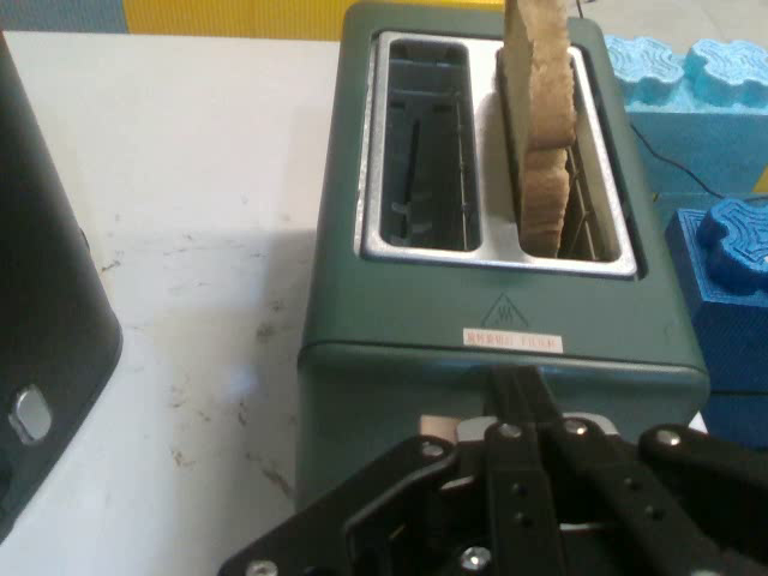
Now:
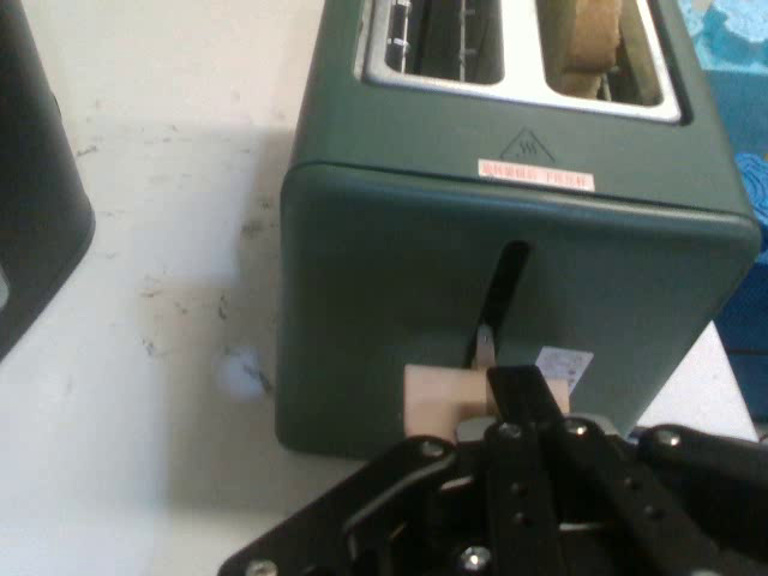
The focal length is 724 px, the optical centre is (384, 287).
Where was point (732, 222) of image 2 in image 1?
[685, 372]
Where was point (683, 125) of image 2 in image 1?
[639, 278]
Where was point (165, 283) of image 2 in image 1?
[188, 393]
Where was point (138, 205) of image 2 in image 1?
[160, 317]
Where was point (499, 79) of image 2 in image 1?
[478, 245]
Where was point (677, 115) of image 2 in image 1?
[633, 269]
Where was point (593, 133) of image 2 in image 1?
[561, 294]
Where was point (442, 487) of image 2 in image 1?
moved
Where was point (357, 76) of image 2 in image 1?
[356, 251]
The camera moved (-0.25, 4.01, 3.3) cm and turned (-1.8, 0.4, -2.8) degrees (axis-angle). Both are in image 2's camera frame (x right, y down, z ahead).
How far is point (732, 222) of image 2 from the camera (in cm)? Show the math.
In image 1: (685, 372)
Lens distortion: small
Without the rotation = (685, 372) rotated by (1.8, -0.4, 2.8) degrees = (674, 363)
Shift in y = 363 - 222 = 141 px
Pixels from centre = 363 - 287 = 76 px
Depth = (focal length × move down - pixels from centre × move ahead) / shift = (724 × 4.01 - 76 × 3.3) / 141 = (2903.24 - 250.8) / 141 = 2652.44 / 141 = 18.8 cm
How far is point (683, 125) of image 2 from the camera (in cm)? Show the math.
In image 1: (639, 278)
Lens distortion: small
Without the rotation = (639, 278) rotated by (1.8, -0.4, 2.8) degrees = (634, 268)
Shift in y = 268 - 125 = 143 px
Pixels from centre = 268 - 287 = -19 px
Depth = (focal length × move down - pixels from centre × move ahead) / shift = (724 × 4.01 - (-19) × 3.3) / 143 = (2903.24 - (-62.7)) / 143 = 2965.94 / 143 = 20.7 cm
